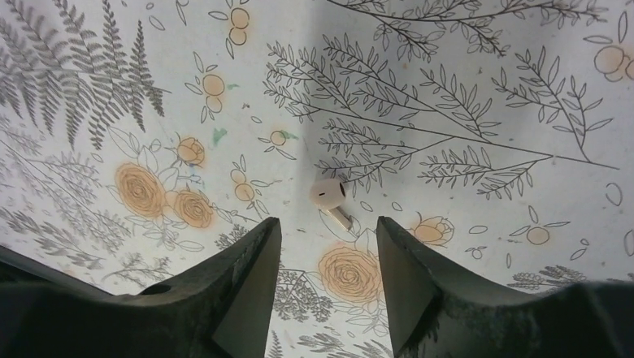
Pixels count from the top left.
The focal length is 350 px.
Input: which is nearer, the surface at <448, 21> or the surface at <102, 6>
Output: The surface at <448, 21>, by the look of it.
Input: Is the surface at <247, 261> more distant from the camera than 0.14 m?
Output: no
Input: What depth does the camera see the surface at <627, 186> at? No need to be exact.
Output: I'd say 0.14 m.
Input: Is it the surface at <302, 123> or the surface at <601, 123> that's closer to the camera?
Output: The surface at <601, 123>, I think.
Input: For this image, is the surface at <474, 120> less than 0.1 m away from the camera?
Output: no
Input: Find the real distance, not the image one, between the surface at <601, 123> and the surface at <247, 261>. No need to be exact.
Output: It's about 0.14 m.
